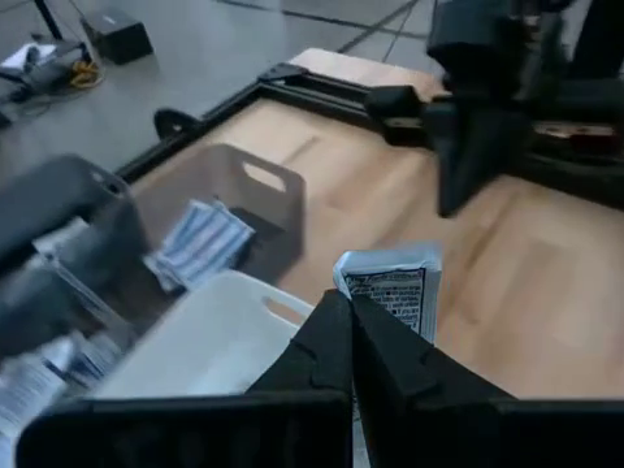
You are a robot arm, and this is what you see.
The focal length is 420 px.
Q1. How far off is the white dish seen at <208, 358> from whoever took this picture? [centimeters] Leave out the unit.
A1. 34.9

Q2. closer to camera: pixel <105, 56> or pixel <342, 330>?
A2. pixel <342, 330>

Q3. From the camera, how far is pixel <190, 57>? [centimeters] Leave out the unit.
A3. 307.6

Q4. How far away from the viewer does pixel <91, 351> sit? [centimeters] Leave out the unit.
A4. 35.2

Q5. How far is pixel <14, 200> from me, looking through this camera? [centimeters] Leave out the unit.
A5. 46.0

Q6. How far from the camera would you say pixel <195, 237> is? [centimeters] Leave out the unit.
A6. 42.7

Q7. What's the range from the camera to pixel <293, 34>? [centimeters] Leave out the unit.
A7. 319.7

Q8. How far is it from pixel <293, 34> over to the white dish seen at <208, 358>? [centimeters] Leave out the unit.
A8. 327.4

